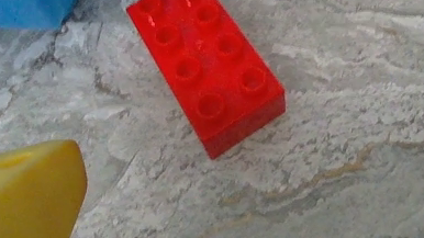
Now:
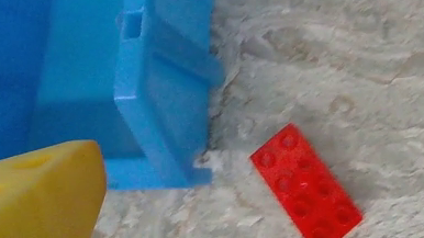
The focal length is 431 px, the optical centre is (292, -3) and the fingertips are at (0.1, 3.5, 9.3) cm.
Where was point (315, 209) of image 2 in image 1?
[210, 71]
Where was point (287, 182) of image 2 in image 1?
[175, 38]
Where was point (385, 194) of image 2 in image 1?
[318, 86]
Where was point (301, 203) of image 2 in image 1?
[191, 60]
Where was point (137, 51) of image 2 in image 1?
out of view
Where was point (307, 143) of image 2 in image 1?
out of view
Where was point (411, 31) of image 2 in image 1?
out of view
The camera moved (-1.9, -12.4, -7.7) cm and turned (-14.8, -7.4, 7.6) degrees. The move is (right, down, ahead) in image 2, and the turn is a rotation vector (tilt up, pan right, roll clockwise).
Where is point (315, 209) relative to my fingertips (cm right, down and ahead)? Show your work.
Same point in image 1: (210, 71)
Lens distortion: small
Corrected for the turn = (210, 71) rotated by (14.8, 7.4, -7.6) degrees = (270, -35)
Parallax in y = -35 − 209 = -244 px
Pixels from centre = -35 − (-3) = -32 px
Depth = (focal length × move down − pixels from centre × move ahead) ÷ parallax = (431 × (-12.4) − (-32) × (-7.7)) ÷ (-244) = (-5344.4 − 246.4) ÷ (-244) = -5590.8 ÷ (-244) = 22.9 cm
Right of the camera = (x − centre x) × depth ÷ focal length = (315 − 292) × 22.9 ÷ 431 = 1.2 cm
Down from the camera = (y − centre y) × depth ÷ focal length = (209 − (-3)) × 22.9 ÷ 431 = 11.3 cm
From the fingertips = (right, down, depth) − fingertips = (1.2, 11.3, 22.9) − (0.1, 3.5, 9.3) = (1.1, 7.8, 13.6) cm
Between the fingers? no
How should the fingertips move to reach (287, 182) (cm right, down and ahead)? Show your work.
Same point in image 1: (175, 38)
Lens distortion: small
Corrected for the turn = (175, 38) rotated by (14.8, 7.4, -7.6) degrees = (232, -62)
Parallax in y = -62 − 182 = -244 px
Pixels from centre = -62 − (-3) = -59 px
Depth = (focal length × move down − pixels from centre × move ahead) ÷ parallax = (431 × (-12.4) − (-59) × (-7.7)) ÷ (-244) = (-5344.4 − 454.3) ÷ (-244) = -5798.7 ÷ (-244) = 23.8 cm
Right of the camera = (x − centre x) × depth ÷ focal length = (287 − 292) × 23.8 ÷ 431 = -0.3 cm
Down from the camera = (y − centre y) × depth ÷ focal length = (182 − (-3)) × 23.8 ÷ 431 = 10.2 cm
From the fingertips = (right, down, depth) − fingertips = (-0.3, 10.2, 23.8) − (0.1, 3.5, 9.3) = (-0.4, 6.7, 14.5) cm
Between the fingers? no
